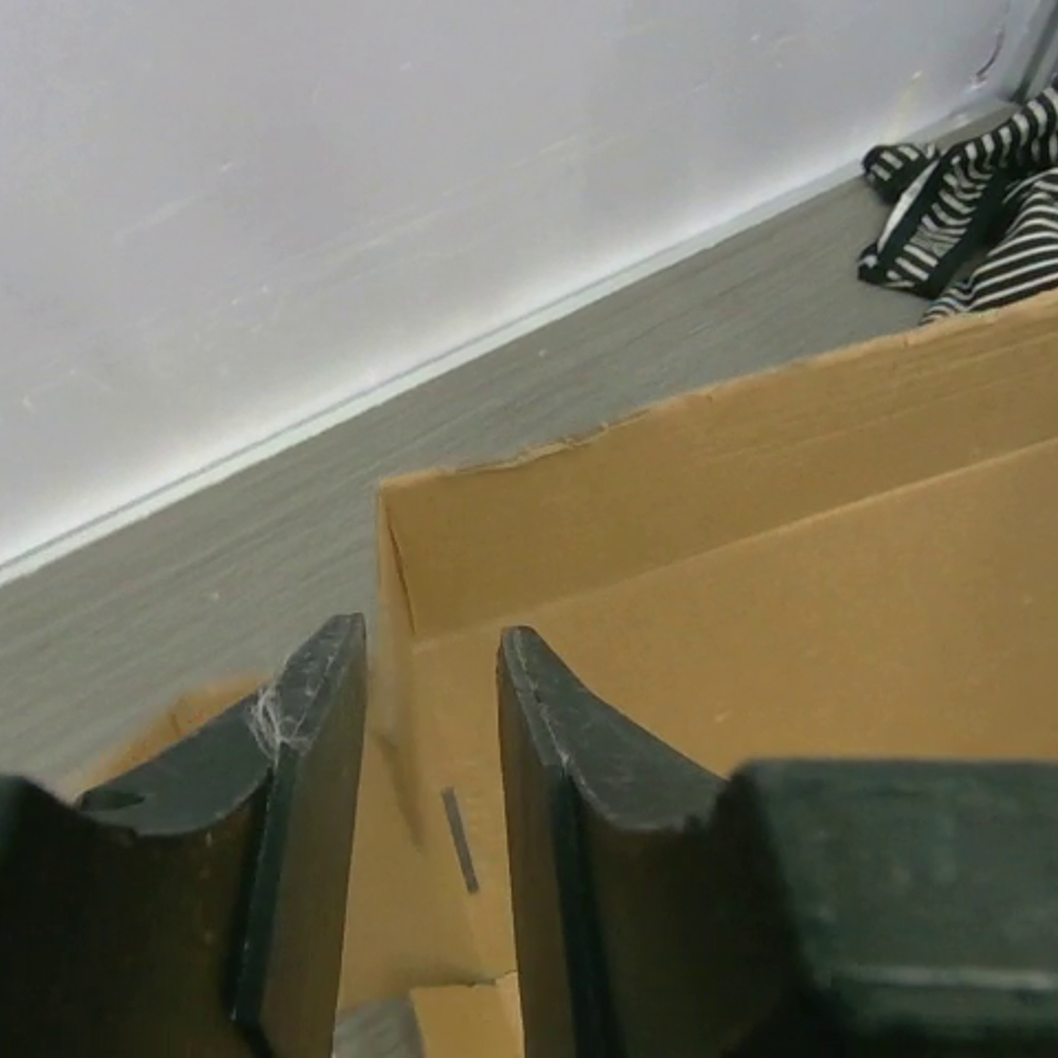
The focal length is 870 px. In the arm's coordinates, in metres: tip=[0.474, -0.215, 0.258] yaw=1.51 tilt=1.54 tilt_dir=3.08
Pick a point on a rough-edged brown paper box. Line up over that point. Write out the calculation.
Rough-edged brown paper box: at (867, 549)
Where the gripper would land: (476, 946)
Gap right in the image: about 0.115 m
Gap up in the image: about 0.061 m
Image right, in the arm's axes = (cos(yaw), sin(yaw)) = (cos(1.51), sin(1.51)) = (0.061, 0.998)
Image up, in the arm's axes = (-sin(yaw), cos(yaw)) = (-0.998, 0.061)
Move = gap right * image right + gap up * image up = 0.115 * (0.061, 0.998) + 0.061 * (-0.998, 0.061) = (-0.054, 0.118) m
Goal = tip + move = (0.474, -0.215) + (-0.054, 0.118) = (0.420, -0.097) m
Length of the move = sqrt((-0.054)^2 + 0.118^2) = 0.130 m
Already lined up (within 0.02 m)? 0.130 >= 0.02, so no
